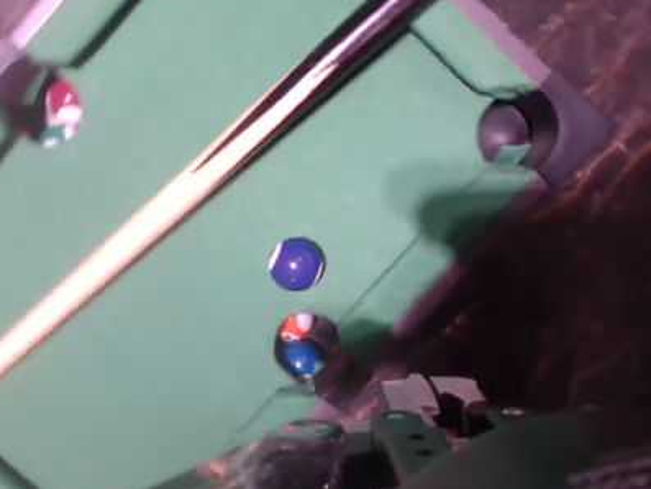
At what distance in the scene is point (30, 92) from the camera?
35.9 cm

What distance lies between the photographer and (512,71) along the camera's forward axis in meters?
0.342

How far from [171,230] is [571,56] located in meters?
0.238

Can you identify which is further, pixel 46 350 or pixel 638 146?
pixel 638 146

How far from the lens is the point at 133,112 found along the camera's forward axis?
1.160 feet

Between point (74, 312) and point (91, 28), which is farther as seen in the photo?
point (74, 312)

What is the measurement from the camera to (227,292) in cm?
36.7

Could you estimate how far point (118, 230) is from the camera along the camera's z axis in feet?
1.181

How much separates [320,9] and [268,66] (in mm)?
36

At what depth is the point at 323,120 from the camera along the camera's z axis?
1.173ft

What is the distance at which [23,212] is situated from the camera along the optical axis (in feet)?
1.173

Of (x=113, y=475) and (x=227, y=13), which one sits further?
(x=113, y=475)

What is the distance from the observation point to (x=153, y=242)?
0.360 metres

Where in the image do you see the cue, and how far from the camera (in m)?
(207, 164), 0.332 m

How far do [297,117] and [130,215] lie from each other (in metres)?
0.098

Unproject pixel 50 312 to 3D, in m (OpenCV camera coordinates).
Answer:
(-0.132, 0.033, 0.353)

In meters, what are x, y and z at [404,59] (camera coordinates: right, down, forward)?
(0.038, -0.088, 0.355)

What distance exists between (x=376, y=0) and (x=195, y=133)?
105mm
